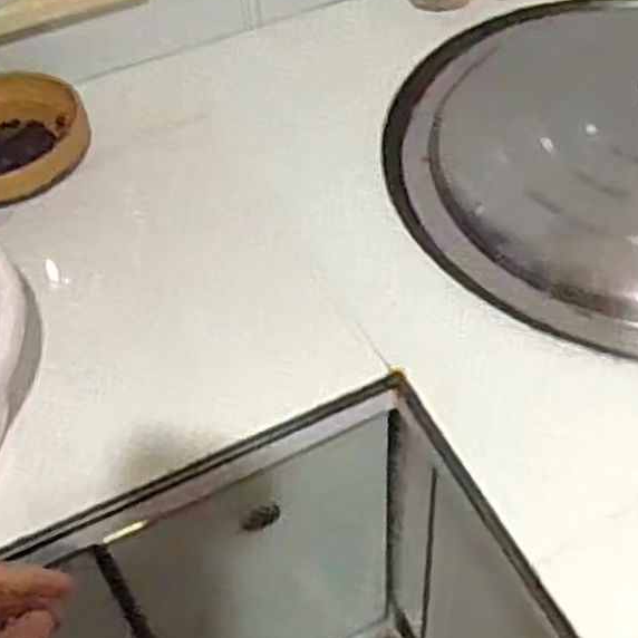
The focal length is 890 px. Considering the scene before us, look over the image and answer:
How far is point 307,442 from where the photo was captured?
2.912ft

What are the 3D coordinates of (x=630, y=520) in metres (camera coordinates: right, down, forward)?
(0.262, 0.167, 0.774)

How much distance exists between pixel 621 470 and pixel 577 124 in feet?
1.283

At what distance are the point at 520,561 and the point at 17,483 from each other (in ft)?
1.480

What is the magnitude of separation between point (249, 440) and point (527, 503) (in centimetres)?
24.6

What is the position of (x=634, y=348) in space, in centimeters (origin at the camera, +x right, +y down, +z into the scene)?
(29.0, 2.6, 82.9)

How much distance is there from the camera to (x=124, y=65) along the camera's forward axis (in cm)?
113.0

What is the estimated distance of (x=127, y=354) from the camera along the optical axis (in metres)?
0.975

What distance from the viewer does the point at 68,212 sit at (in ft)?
3.235

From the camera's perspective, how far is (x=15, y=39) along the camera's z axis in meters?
1.020

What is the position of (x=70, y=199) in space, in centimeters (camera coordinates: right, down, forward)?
(-28.1, -13.6, 99.8)

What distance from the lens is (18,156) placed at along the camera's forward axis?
101.4 centimetres

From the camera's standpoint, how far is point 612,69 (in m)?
0.977

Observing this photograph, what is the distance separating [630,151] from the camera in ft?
3.139

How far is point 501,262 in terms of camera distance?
3.118 ft

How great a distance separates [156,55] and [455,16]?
0.404m

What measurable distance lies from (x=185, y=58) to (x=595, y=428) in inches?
27.15
